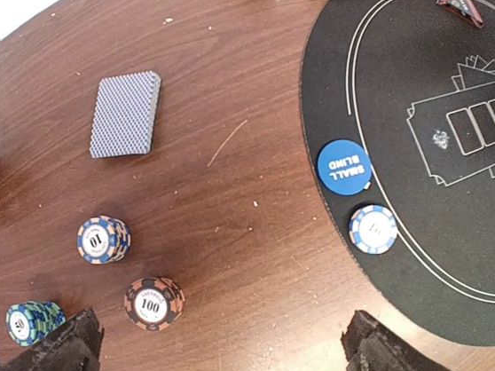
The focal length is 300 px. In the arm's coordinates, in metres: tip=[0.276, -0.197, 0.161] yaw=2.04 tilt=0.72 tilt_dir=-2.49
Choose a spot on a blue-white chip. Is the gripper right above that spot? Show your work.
Blue-white chip: at (373, 227)
Spot straight below the gripper: (249, 291)
Error right in the image ≈ 0.103 m
Error up in the image ≈ 0.048 m
Image right, in the arm's axes = (cos(yaw), sin(yaw)) = (cos(2.04), sin(2.04)) = (-0.452, 0.892)
Image up, in the arm's axes = (-sin(yaw), cos(yaw)) = (-0.892, -0.452)
Move = error right · image right + error up · image up = 0.103 · (-0.452, 0.892) + 0.048 · (-0.892, -0.452) = (-0.089, 0.070) m
New position = tip + move = (0.276, -0.197) + (-0.089, 0.070) = (0.187, -0.127) m
Distance to move = √((-0.089)² + 0.070²) = 0.113 m
Lined up (within 0.02 m)? 0.113 ≥ 0.02, so no
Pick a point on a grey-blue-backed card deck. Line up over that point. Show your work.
Grey-blue-backed card deck: at (125, 114)
Spot straight below the gripper: (249, 291)
Error right in the image ≈ -0.115 m
Error up in the image ≈ 0.159 m
Image right, in the arm's axes = (cos(yaw), sin(yaw)) = (cos(2.04), sin(2.04)) = (-0.452, 0.892)
Image up, in the arm's axes = (-sin(yaw), cos(yaw)) = (-0.892, -0.452)
Move = error right · image right + error up · image up = -0.115 · (-0.452, 0.892) + 0.159 · (-0.892, -0.452) = (-0.090, -0.174) m
New position = tip + move = (0.276, -0.197) + (-0.090, -0.174) = (0.186, -0.371) m
Distance to move = √((-0.090)² + (-0.174)²) = 0.196 m
Lined up already (within 0.02 m)? 0.196 ≥ 0.02, so no
